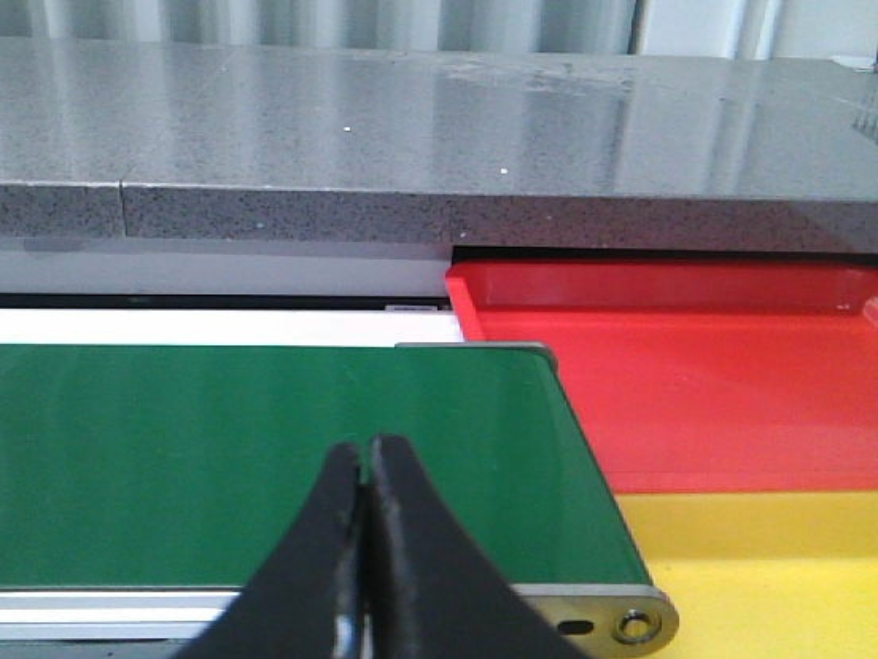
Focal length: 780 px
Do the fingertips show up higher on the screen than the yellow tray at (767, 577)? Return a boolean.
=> True.
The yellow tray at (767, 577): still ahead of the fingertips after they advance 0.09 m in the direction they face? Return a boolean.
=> true
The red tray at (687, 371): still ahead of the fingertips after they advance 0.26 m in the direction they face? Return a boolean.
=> true
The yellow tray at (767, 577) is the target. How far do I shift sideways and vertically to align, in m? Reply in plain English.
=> 0.169 m to the right and 0.165 m down, then it's aligned.
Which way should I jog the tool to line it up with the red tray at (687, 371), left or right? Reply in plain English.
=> Right, as far as I can tell.
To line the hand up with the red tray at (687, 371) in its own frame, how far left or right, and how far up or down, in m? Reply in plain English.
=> In the gripper's frame, pointing the fingers straight at the red tray at (687, 371) calls for a shift of 0.196 m to the right and 0.151 m down.
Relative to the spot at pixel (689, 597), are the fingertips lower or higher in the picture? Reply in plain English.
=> The fingertips are higher in the picture.
